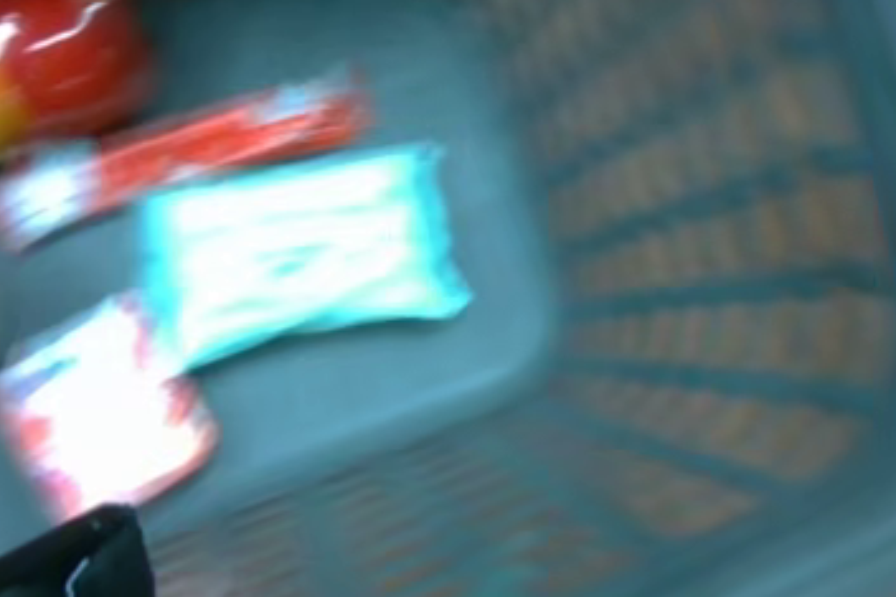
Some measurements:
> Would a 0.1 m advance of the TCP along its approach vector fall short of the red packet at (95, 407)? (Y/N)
Y.
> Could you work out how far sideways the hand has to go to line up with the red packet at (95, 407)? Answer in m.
0.184 m to the left.
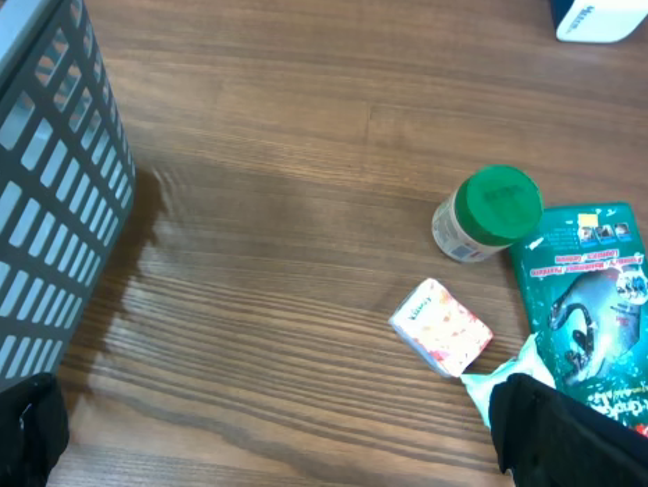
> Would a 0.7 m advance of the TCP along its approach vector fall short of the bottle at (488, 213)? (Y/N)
N.
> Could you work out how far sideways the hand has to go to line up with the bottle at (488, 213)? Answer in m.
0.167 m to the right.
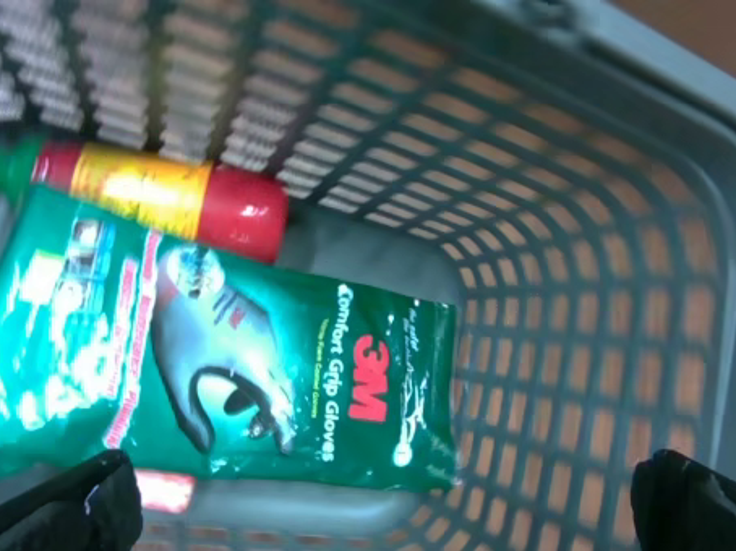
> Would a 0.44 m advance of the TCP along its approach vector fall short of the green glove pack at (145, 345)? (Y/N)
N.
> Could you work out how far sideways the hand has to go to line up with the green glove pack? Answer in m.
0.144 m to the left.
